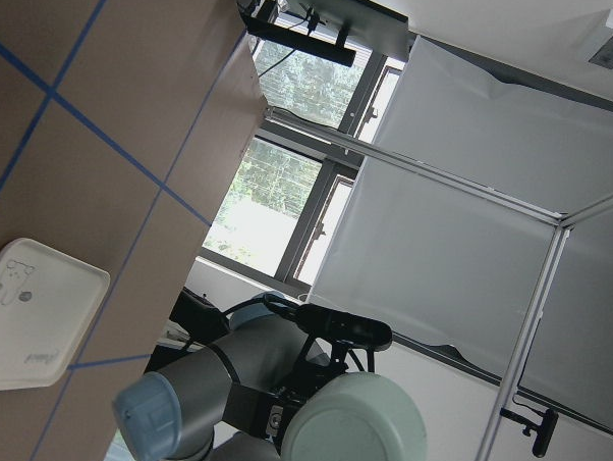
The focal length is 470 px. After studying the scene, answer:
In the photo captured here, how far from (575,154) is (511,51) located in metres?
0.69

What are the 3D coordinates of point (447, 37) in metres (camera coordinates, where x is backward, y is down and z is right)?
(-2.777, -1.127, 0.823)

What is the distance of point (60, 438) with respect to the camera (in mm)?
973

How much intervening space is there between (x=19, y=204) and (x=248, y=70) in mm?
703

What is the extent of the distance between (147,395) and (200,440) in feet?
0.26

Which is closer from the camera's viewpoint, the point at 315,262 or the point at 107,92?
the point at 107,92

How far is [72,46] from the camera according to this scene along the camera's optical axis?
1.962 feet

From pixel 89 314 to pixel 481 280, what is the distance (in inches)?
85.57

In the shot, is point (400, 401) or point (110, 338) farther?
point (110, 338)

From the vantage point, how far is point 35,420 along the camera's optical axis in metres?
0.85

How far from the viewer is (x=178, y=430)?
456 mm

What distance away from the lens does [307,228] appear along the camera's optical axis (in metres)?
2.79

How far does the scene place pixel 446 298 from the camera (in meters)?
2.57

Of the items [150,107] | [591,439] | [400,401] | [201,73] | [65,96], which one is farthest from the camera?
[591,439]

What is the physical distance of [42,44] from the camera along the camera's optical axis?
0.55m

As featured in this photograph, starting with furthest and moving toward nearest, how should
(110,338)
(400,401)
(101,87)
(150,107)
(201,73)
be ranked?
(110,338) → (201,73) → (150,107) → (101,87) → (400,401)

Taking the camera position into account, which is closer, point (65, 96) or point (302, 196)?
point (65, 96)

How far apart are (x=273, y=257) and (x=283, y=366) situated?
2.27 meters

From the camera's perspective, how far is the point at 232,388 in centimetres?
38.7

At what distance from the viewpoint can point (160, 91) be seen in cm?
83.2

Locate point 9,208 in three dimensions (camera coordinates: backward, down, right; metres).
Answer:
(-0.604, -0.028, -0.383)

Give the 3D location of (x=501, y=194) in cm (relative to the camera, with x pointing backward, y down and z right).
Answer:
(-129.8, -9.9, 53.2)

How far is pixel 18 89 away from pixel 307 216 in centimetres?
228.4
